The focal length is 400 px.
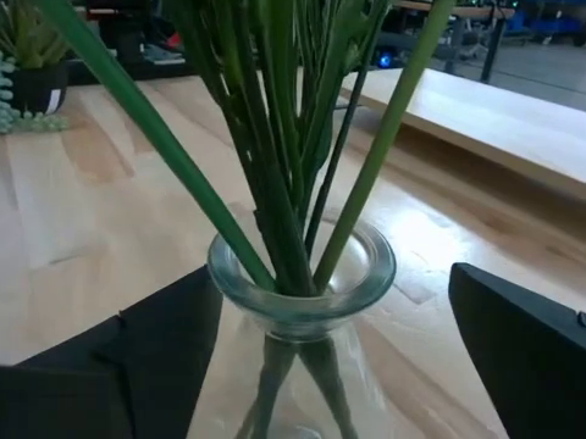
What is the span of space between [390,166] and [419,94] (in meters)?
0.122

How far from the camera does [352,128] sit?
469mm

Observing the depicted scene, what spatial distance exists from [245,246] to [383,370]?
13.4cm

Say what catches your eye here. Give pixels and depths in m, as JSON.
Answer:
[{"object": "vace", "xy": [302, 281], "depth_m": 0.091}]

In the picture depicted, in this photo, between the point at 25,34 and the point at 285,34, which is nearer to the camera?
the point at 285,34

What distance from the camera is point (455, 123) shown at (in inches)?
14.21

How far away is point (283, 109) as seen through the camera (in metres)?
0.080

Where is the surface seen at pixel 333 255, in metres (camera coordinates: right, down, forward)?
(0.010, 0.009, 0.094)

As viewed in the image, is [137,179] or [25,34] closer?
[137,179]

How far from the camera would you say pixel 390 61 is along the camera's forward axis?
3504 mm

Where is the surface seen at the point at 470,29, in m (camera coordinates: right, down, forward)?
(1.479, -1.577, 3.187)

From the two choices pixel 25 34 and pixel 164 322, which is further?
pixel 25 34

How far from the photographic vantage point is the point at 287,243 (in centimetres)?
8.8

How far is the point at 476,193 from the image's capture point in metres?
0.344

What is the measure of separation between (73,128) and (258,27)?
43.1 centimetres

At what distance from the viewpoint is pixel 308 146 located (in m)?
0.088

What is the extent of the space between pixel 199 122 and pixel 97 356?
1.421 feet

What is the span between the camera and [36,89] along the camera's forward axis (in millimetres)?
427
